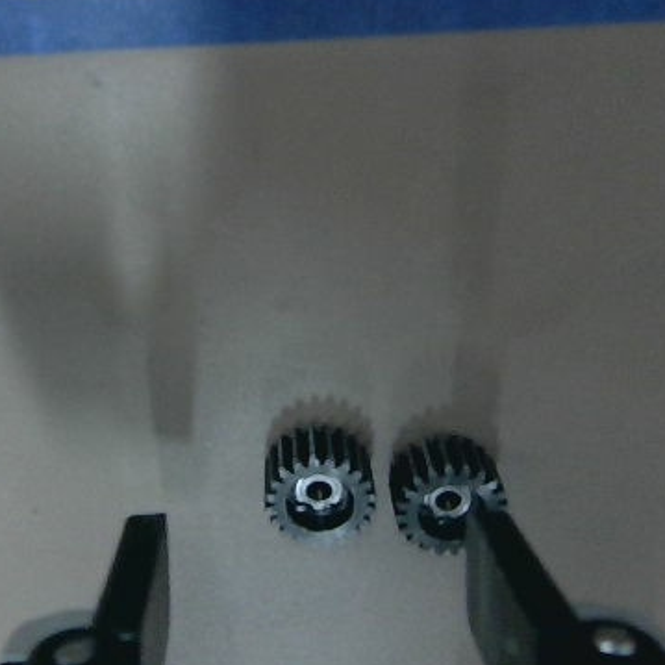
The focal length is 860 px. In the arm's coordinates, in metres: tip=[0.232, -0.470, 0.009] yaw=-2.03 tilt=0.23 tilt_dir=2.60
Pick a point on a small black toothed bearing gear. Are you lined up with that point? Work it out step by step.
Small black toothed bearing gear: at (321, 491)
Going straight down, the gripper lands at: (313, 522)
Offset right in the picture ≈ 0.002 m
Offset up in the picture ≈ 0.004 m
Picture right, in the arm's axes = (cos(yaw), sin(yaw)) = (cos(-2.03), sin(-2.03)) = (-0.443, -0.896)
Picture up, in the arm's axes = (-sin(yaw), cos(yaw)) = (0.896, -0.443)
Move = offset right × picture right + offset up × picture up = 0.002 × (-0.443, -0.896) + 0.004 × (0.896, -0.443) = (0.003, -0.004) m
Target = tip + move = (0.232, -0.470) + (0.003, -0.004) = (0.235, -0.474) m
Length of the move = √(0.003² + (-0.004)²) = 0.005 m
Lined up (within 0.02 m)? 0.005 < 0.02, so yes
